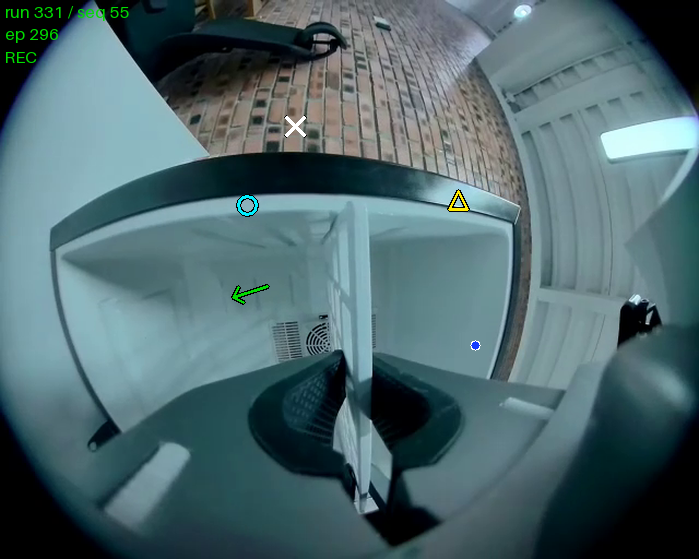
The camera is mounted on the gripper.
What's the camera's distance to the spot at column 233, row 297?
222 millimeters.
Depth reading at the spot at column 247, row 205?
74 millimeters.
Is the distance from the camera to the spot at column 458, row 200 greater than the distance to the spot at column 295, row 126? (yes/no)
No.
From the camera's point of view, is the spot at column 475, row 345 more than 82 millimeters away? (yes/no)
Yes.
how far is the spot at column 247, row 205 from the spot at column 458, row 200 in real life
123 millimeters.
